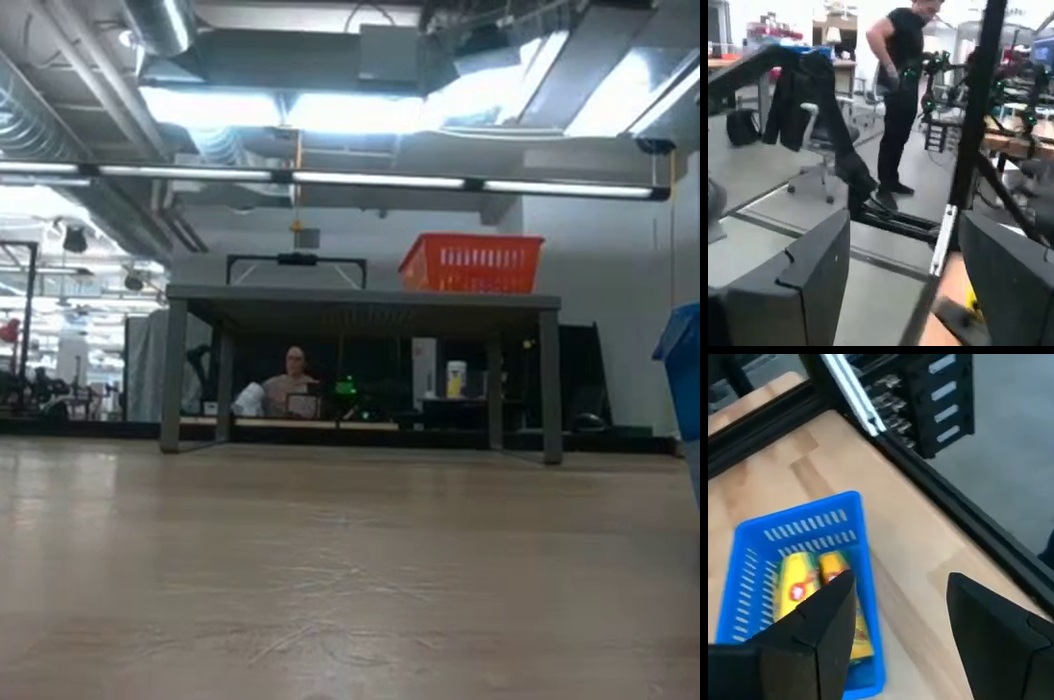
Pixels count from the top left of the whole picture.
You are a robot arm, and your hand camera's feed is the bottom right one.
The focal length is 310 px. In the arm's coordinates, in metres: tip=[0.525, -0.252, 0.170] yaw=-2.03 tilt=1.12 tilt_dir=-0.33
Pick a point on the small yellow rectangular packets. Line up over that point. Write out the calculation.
Small yellow rectangular packets: pixel (795, 583)
Where the gripper would land: (941, 692)
Error right in the picture ≈ -0.096 m
Error up in the picture ≈ 0.075 m
Picture right, in the arm's axes = (cos(yaw), sin(yaw)) = (cos(-2.03), sin(-2.03)) = (-0.443, -0.896)
Picture up, in the arm's axes = (-sin(yaw), cos(yaw)) = (0.896, -0.443)
Move = error right × picture right + error up × picture up = -0.096 × (-0.443, -0.896) + 0.075 × (0.896, -0.443) = (0.110, 0.053) m
Target = tip + move = (0.525, -0.252) + (0.110, 0.053) = (0.635, -0.199) m
Length of the move = √(0.110² + 0.053²) = 0.122 m
Lined up before the move (within 0.02 m)? 0.122 ≥ 0.02, so no
